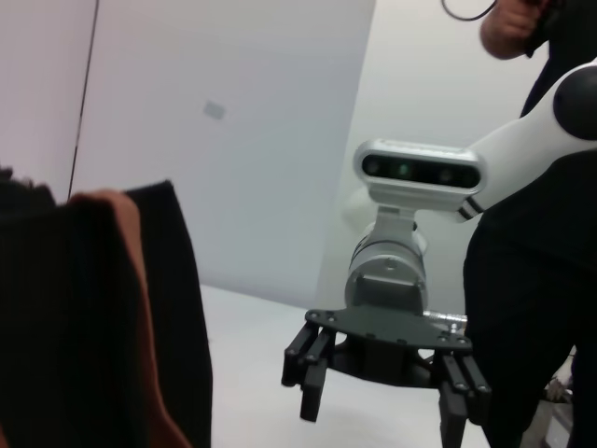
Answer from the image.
Depth estimate for the spot at pixel (269, 401), please. [cm] Leave out the unit. Answer: 54.6
Range to the spot at pixel (166, 17) in cm? Leave out the unit. Answer: 85.2
I want to know how far the spot at pixel (251, 257) is from the camera. [cm] Leave out the unit. Answer: 87.8
Roughly how far is the spot at pixel (234, 173) from the spot at pixel (269, 401) in the actual scene in cm? Leave out the unit. Answer: 41.4
What is the distance between the camera and the spot at pixel (240, 151) in cm? Leave out the unit. Answer: 86.5
Give me the range from the camera to the spot at pixel (234, 173). [cm] Leave out the unit. Answer: 86.9
